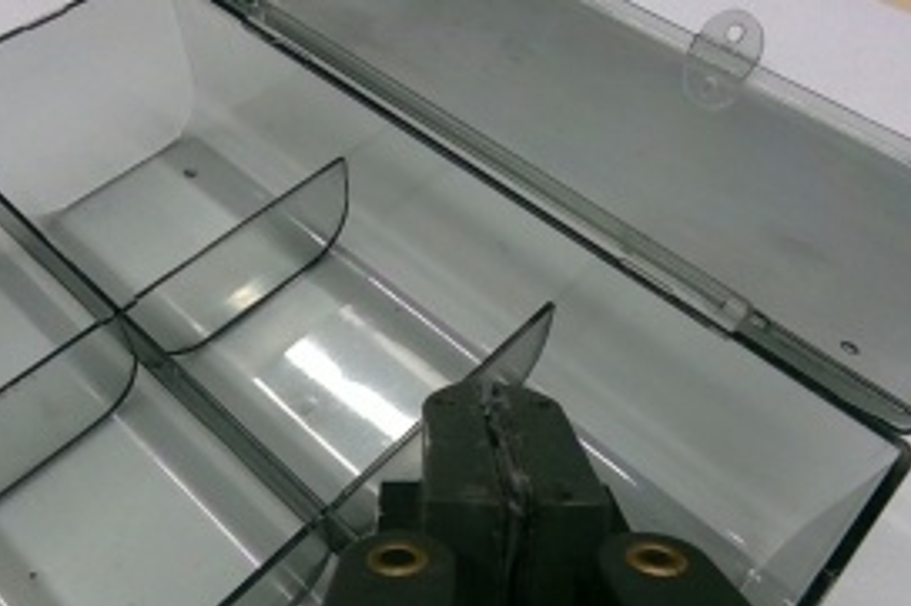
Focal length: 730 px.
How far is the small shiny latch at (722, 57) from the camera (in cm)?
23.1
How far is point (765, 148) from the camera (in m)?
0.20
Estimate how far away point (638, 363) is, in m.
0.16
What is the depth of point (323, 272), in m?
0.17
